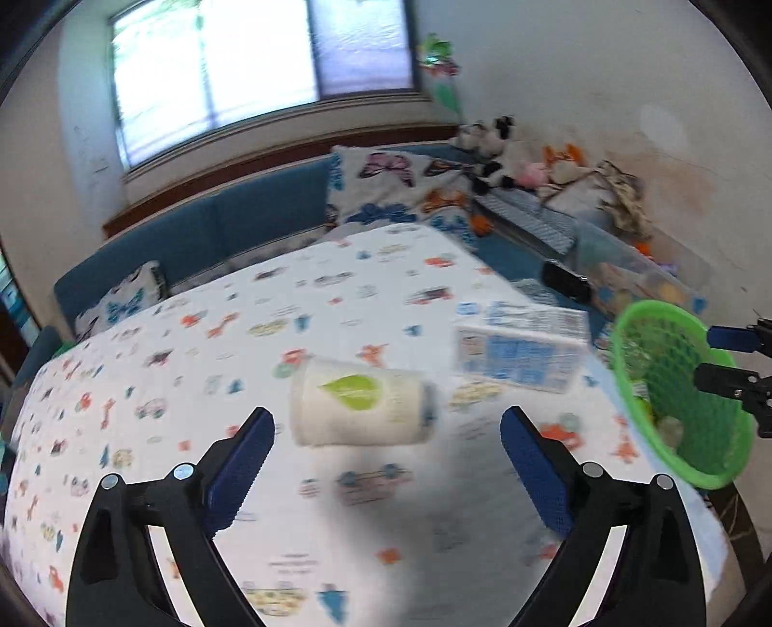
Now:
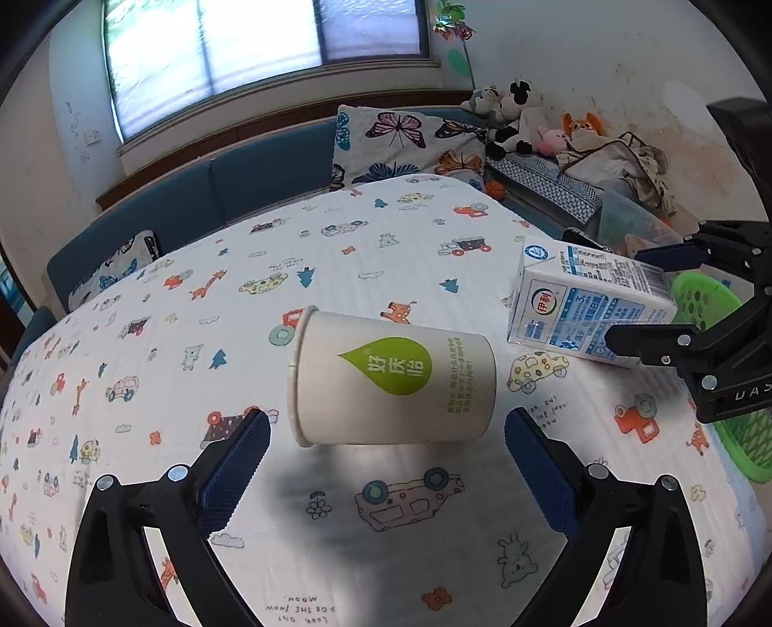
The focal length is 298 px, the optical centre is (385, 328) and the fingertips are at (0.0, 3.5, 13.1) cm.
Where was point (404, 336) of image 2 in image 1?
[364, 373]
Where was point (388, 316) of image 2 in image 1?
[362, 356]
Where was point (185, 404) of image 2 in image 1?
[209, 420]
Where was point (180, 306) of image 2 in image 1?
[199, 342]
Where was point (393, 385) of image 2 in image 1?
[355, 405]
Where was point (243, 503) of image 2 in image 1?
[252, 491]
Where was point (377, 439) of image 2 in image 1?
[350, 442]
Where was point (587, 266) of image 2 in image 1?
[508, 317]
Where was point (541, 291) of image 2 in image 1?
[469, 338]
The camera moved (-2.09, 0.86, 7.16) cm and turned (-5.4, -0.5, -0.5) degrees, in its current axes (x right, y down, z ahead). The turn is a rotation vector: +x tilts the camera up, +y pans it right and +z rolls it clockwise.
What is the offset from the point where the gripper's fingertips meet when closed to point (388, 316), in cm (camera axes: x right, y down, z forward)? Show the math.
Same point in image 1: (362, 356)
Lens distortion: small
Corrected for the turn = (362, 356) rotated by (5.4, 0.5, 0.5) degrees = (365, 328)
Shift in x = 365 - 388 = -23 px
Pixels from centre = 365 - 385 = -20 px
Depth = (focal length * move right - pixels from centre * move ahead) / shift = (298 * (-2.09) - (-20) * 7.16) / (-23) = (-622.82 - (-143.2)) / (-23) = -479.62 / (-23) = 20.9 cm
Right of the camera = (x - centre x) * depth / focal length = (388 - 385) * 20.9 / 298 = 0.2 cm
Down from the camera = (y - centre y) * depth / focal length = (316 - 328) * 20.9 / 298 = -0.8 cm
From the fingertips = (right, down, depth) - fingertips = (0.2, -0.8, 20.9) - (0.0, 3.5, 13.1) = (0.2, -4.3, 7.8) cm
Between the fingers? no
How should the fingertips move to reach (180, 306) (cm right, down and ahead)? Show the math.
Same point in image 1: (199, 342)
Lens distortion: too large to triangulate
Depth by eye: about 26.0 cm
Right of the camera: about -21.6 cm
Down from the camera: about -2.3 cm
From the fingertips = (right, down, depth) - fingertips = (-21.6, -2.3, 26.0) - (0.0, 3.5, 13.1) = (-21.6, -5.8, 12.9) cm
Between the fingers? no
